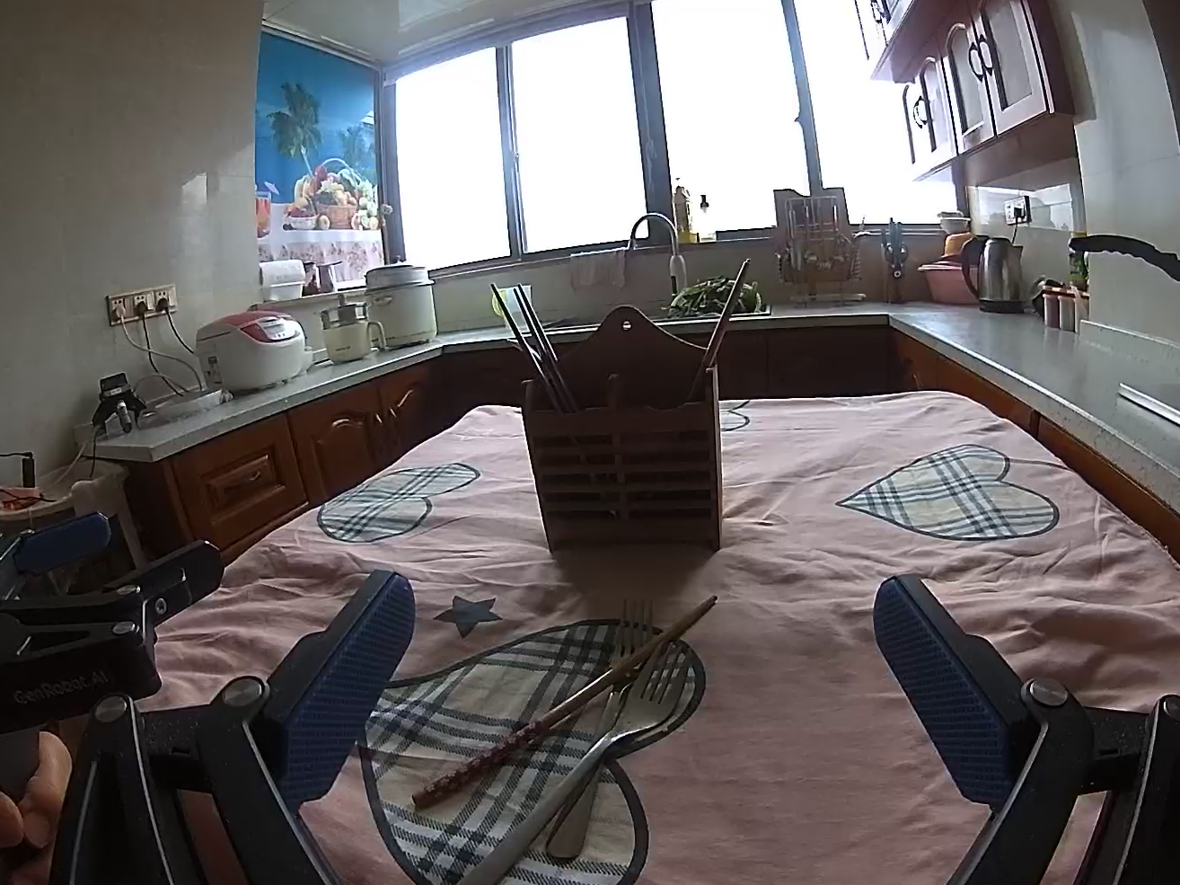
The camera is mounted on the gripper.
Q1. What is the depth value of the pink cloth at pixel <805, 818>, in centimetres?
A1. Around 17.6 centimetres.

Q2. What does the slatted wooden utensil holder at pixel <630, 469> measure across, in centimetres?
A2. I'd estimate 14.7 centimetres.

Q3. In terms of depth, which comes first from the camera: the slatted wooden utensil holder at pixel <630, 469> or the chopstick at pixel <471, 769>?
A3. The chopstick, by the look of it.

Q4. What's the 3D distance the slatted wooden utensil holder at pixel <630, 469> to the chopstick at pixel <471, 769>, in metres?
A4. Roughly 0.250 metres in a straight line.

